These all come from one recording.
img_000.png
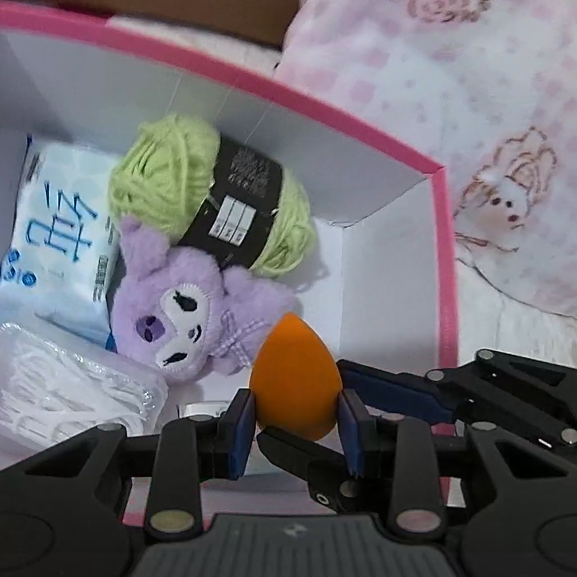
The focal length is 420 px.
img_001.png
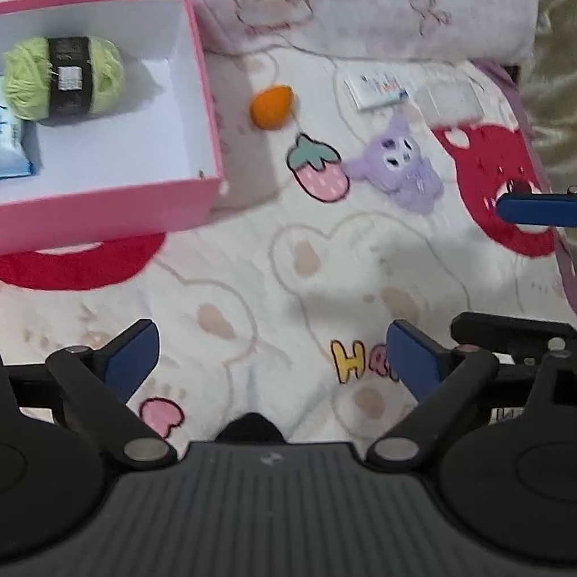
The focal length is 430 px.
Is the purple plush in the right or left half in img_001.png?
Right.
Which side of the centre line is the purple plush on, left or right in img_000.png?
Left.
